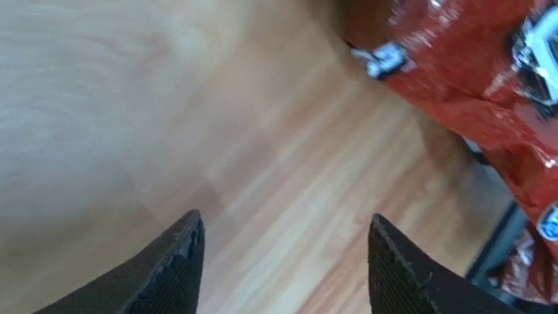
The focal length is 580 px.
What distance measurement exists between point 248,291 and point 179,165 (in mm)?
48

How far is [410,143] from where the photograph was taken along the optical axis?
239 mm

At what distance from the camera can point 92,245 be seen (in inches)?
5.76

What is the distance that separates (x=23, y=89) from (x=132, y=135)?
3.0cm

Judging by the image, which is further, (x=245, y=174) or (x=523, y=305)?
(x=523, y=305)

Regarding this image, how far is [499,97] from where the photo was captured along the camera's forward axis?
0.18 m

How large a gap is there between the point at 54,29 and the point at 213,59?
0.05 m

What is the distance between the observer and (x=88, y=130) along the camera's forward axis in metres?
0.14

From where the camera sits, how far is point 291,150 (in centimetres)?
19.2

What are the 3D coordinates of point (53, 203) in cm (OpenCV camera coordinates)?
(-5.4, 1.1, 13.9)

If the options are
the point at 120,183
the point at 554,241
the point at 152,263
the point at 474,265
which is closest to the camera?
the point at 152,263

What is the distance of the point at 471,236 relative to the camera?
11.00 inches

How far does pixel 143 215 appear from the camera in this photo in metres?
0.16

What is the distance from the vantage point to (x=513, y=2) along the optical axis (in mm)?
173

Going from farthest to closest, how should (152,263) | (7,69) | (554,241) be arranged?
1. (554,241)
2. (7,69)
3. (152,263)

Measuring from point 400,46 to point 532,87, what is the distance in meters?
0.04

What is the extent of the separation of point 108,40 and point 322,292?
0.374 feet

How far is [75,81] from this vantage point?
141 mm

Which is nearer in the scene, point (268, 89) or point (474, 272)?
point (268, 89)

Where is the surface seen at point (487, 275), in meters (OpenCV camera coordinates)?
(0.106, 0.060, 0.292)

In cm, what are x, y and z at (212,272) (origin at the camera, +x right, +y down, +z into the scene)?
(-2.0, 3.4, 17.3)

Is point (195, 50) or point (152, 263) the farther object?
point (195, 50)

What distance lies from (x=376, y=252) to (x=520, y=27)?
0.300 ft
